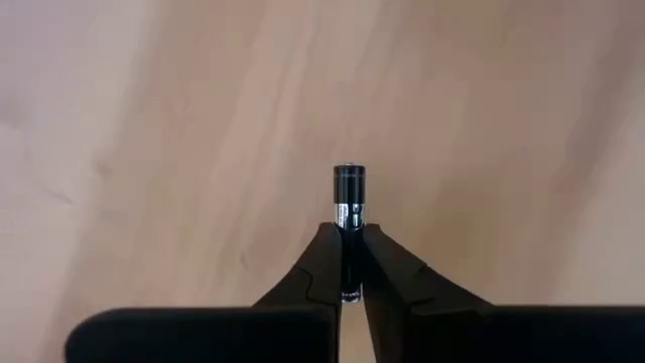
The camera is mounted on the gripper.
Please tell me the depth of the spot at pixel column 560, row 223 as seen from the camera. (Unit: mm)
124
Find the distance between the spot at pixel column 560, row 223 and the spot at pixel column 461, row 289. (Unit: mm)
87
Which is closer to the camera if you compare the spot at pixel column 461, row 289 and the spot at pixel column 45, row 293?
spot at pixel column 461, row 289
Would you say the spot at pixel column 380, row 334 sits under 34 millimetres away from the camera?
Nope
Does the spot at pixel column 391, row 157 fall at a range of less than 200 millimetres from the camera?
Yep
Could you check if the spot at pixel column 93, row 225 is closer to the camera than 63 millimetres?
Nope
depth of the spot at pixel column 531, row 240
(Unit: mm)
125
